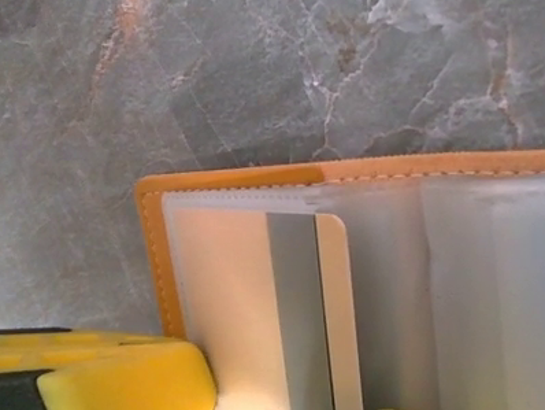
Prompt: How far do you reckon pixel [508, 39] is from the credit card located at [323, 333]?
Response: 5.4 cm.

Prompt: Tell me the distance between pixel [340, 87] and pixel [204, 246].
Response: 4.3 cm.

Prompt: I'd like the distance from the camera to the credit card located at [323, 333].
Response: 9.0 cm.

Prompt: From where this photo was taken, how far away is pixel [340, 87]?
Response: 9.3 cm.

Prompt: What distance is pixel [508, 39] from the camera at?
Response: 7.4 cm.

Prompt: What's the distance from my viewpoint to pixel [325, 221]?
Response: 8.6 cm.

